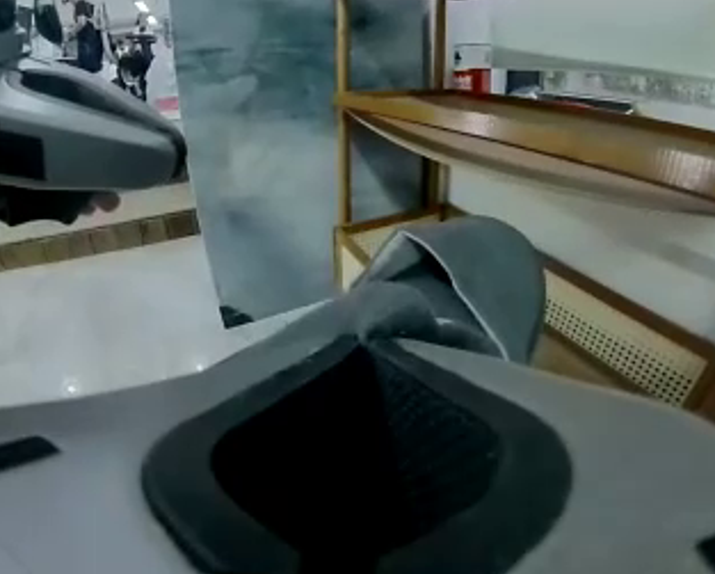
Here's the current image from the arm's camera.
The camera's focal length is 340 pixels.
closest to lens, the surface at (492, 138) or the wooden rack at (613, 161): wooden rack at (613, 161)
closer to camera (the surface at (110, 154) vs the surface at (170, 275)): surface at (110, 154)
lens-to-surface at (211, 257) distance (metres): 0.662
